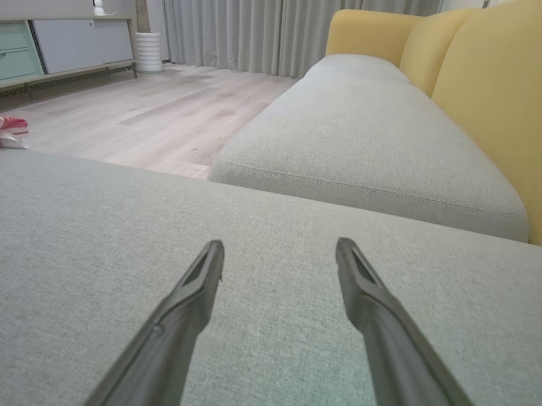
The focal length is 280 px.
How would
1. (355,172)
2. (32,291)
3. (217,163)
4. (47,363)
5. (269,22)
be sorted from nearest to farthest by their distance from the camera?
(47,363) < (32,291) < (355,172) < (217,163) < (269,22)

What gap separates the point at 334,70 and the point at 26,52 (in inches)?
74.45

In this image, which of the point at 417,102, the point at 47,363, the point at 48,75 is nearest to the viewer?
the point at 47,363

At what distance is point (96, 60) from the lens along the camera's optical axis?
2.26 meters

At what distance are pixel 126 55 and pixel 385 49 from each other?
2.22 m

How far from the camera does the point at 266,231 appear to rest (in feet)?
0.81

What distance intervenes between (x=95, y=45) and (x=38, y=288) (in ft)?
8.87

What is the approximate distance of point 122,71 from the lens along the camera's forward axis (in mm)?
2983

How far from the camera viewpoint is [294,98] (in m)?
0.82

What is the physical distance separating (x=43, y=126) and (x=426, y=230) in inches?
76.51

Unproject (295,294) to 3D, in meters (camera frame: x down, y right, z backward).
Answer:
(0.063, 0.017, -0.185)

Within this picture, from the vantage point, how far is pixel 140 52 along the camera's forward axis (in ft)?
9.33

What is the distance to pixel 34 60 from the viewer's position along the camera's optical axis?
181.3 centimetres

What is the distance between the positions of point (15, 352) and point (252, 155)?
406 millimetres

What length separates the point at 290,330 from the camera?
0.16 m

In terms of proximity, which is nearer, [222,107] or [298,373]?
[298,373]

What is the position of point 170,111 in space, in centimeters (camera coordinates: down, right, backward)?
(-60.5, -66.3, -190.0)

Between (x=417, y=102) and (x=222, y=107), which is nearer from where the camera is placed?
(x=417, y=102)

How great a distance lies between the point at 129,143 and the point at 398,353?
156.8cm

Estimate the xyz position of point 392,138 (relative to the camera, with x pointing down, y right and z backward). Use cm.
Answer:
(-12.6, 23.9, -55.0)

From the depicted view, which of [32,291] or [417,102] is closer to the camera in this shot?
[32,291]

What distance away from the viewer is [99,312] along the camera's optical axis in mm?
164

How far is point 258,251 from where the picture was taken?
22.1 cm
